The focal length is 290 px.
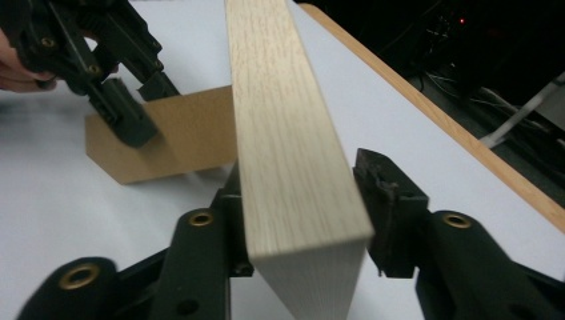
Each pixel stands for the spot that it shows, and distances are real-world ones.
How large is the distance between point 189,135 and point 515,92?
6.858 ft

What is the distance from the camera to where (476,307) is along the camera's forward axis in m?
0.046

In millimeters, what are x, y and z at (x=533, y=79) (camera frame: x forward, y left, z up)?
(1573, -1376, 439)

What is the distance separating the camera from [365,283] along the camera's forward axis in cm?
23.8

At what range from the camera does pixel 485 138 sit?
4.990ft

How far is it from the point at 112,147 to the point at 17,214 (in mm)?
81

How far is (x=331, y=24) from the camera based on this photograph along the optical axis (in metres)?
0.542

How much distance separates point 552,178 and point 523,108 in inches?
16.11

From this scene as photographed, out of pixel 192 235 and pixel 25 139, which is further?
pixel 25 139

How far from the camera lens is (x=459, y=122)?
1.632 metres

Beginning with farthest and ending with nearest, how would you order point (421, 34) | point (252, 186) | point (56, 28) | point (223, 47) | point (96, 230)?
1. point (421, 34)
2. point (223, 47)
3. point (96, 230)
4. point (56, 28)
5. point (252, 186)

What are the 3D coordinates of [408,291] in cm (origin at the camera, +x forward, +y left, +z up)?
(24.3, -10.7, -11.1)

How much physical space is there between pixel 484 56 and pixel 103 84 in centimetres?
197.7

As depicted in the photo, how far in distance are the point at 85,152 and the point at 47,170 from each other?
30 mm

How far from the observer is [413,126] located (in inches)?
15.54

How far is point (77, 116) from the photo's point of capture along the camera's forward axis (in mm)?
279

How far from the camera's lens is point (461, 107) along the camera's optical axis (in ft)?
5.699

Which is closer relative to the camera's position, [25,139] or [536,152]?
[25,139]

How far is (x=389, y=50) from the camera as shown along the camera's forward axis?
1511mm

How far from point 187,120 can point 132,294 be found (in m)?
0.139

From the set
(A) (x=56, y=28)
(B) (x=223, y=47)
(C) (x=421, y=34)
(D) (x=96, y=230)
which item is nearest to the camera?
(A) (x=56, y=28)

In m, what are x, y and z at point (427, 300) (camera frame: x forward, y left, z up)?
(0.065, -0.033, -0.032)

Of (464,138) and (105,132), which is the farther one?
(464,138)
